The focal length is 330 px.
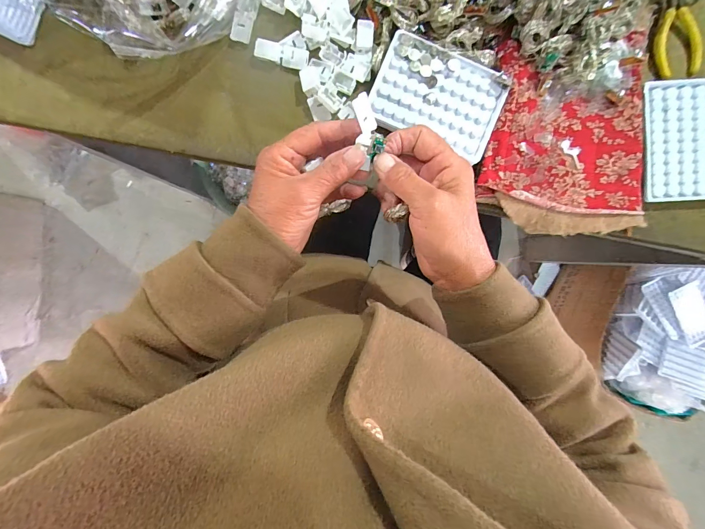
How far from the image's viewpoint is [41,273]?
1006 millimetres

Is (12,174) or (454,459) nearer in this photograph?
(454,459)

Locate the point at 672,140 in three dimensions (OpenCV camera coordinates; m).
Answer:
(0.348, -0.135, 0.359)

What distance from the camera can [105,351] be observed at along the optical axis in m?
0.245

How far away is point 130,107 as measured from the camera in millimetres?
348

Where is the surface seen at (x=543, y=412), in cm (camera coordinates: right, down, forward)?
(14.7, 11.3, 25.4)

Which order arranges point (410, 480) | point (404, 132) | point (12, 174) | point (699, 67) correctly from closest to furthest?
1. point (410, 480)
2. point (404, 132)
3. point (699, 67)
4. point (12, 174)

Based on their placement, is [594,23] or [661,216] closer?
[594,23]

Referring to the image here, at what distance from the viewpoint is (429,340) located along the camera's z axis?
228 millimetres

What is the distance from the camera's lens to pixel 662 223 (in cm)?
37.3

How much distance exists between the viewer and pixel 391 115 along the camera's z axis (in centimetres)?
33.6

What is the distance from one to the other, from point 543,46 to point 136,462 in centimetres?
45.3

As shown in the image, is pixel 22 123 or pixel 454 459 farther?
pixel 22 123

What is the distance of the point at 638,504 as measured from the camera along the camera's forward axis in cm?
20.7

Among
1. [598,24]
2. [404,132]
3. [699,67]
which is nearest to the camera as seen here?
[404,132]

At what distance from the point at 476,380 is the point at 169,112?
0.390 metres

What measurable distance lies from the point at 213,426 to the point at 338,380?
0.073m

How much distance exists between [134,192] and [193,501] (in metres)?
1.067

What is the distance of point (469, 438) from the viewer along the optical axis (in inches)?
6.89

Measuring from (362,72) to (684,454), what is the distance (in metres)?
1.610

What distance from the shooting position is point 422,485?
127 mm

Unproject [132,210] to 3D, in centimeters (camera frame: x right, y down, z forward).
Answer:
(-66.4, -16.4, 99.4)

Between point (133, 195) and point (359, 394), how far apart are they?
1072mm
